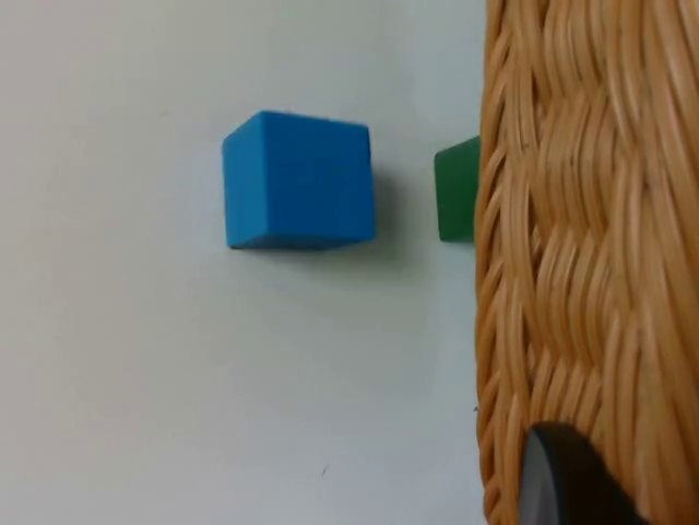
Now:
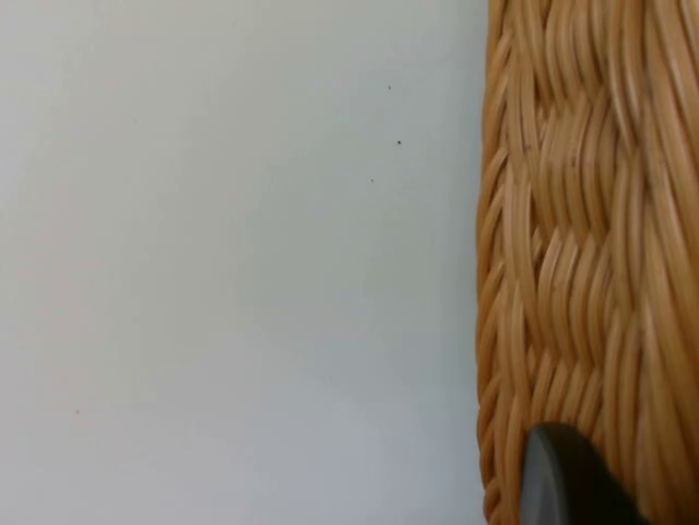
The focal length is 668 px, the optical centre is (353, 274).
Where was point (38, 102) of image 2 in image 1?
out of view
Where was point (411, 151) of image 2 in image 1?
out of view
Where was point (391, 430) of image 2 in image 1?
out of view
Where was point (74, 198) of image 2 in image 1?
out of view
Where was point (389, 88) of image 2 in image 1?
out of view
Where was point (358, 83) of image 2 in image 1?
out of view
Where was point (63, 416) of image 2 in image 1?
out of view
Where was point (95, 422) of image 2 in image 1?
out of view
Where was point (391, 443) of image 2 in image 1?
out of view
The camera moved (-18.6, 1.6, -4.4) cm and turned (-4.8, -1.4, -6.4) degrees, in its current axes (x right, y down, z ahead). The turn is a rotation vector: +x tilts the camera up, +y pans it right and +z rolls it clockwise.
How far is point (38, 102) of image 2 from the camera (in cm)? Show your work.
Same point in image 1: out of view, so can't triangulate
Depth ≈ 23.2 cm
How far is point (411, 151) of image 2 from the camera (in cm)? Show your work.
Same point in image 1: out of view, so can't triangulate
Depth ≈ 30.0 cm
